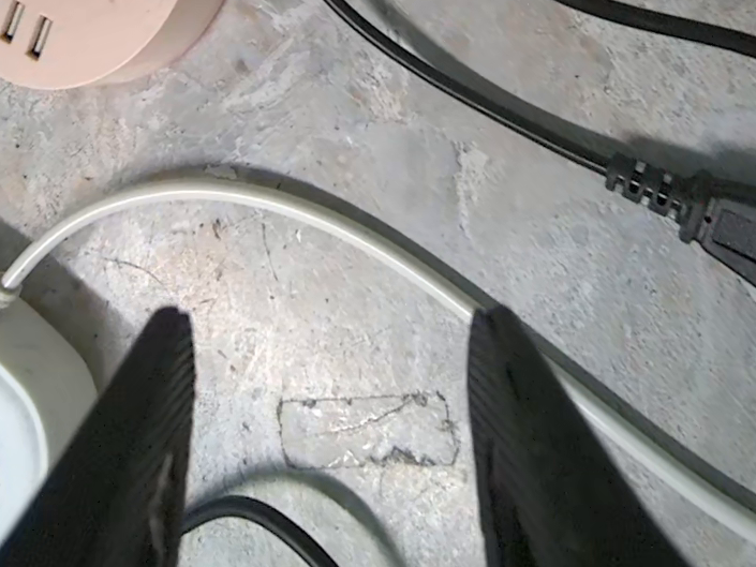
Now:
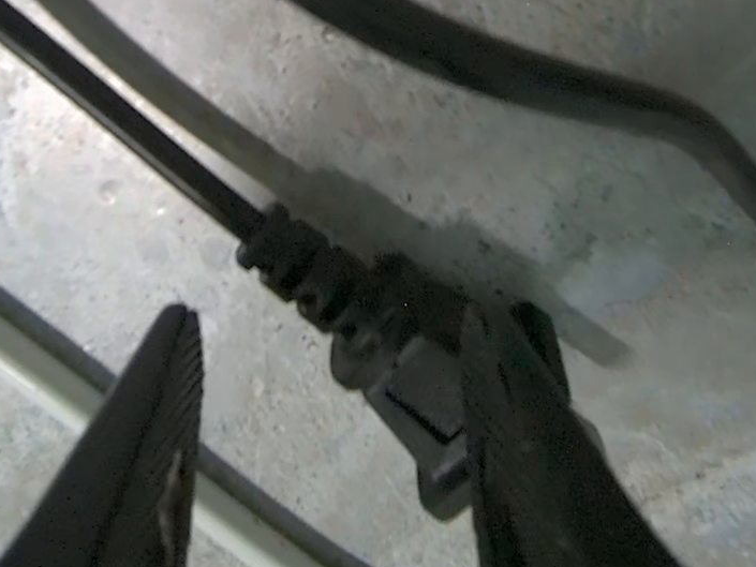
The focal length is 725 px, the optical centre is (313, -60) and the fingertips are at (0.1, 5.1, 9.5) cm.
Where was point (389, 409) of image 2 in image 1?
[717, 250]
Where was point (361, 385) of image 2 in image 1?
[693, 240]
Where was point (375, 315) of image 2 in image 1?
[688, 192]
